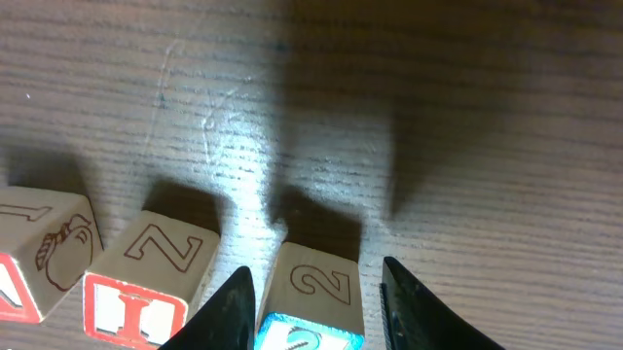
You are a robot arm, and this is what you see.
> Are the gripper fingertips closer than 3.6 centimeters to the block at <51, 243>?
no
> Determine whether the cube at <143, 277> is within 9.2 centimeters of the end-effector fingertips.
yes
